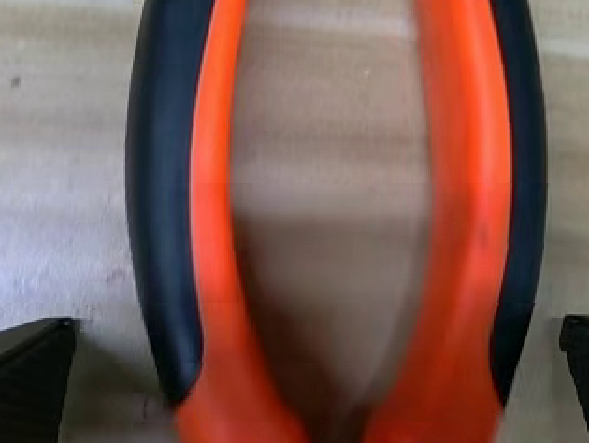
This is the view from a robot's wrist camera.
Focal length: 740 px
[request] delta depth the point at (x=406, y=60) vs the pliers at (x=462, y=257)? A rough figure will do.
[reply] 20 millimeters.
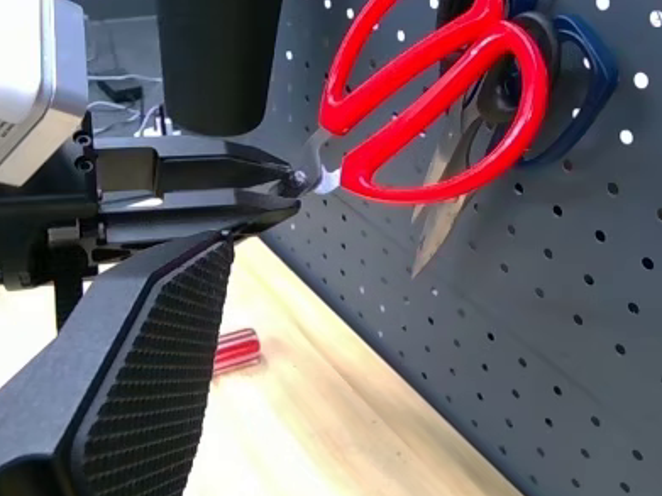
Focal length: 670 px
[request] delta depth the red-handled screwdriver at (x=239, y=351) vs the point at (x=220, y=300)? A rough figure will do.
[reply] 361 millimeters.
